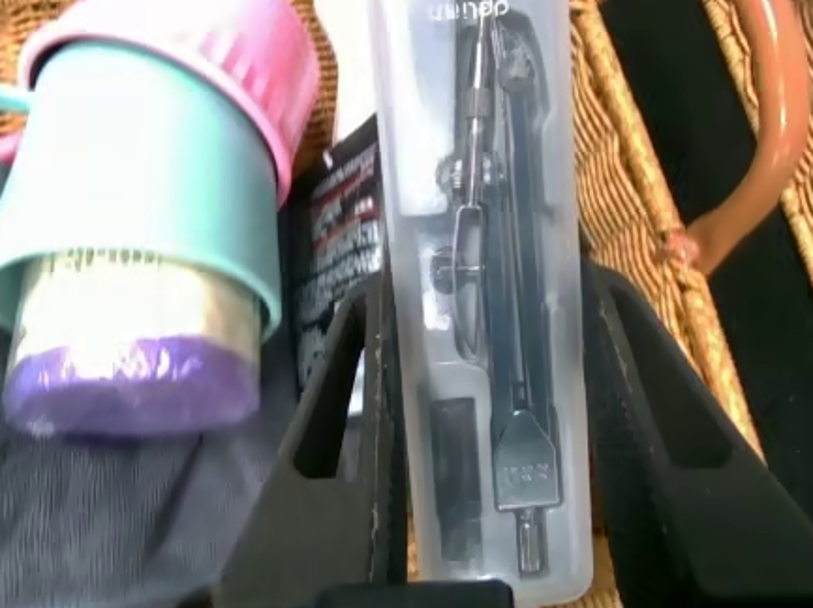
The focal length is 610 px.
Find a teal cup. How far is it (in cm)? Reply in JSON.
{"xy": [139, 186], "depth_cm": 14.9}
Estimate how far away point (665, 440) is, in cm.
8.6
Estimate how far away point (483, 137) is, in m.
0.108
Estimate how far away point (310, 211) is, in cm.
22.4
